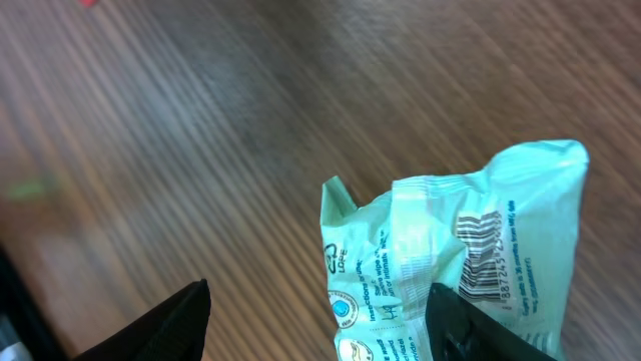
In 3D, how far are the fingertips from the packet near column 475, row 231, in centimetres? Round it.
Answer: 5 centimetres away.
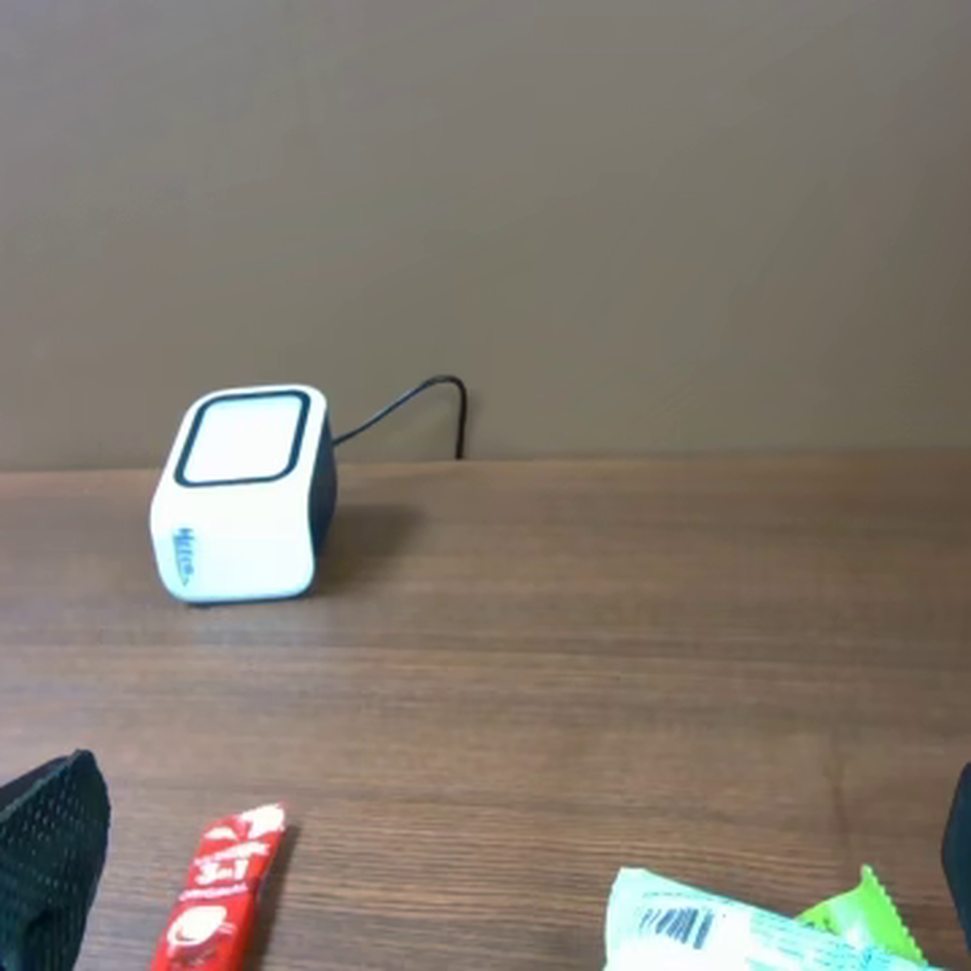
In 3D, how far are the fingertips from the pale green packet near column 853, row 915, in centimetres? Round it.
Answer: 23 centimetres away.
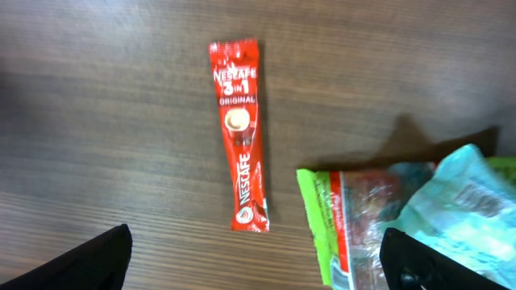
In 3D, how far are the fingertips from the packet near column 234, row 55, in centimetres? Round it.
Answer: 12 centimetres away.
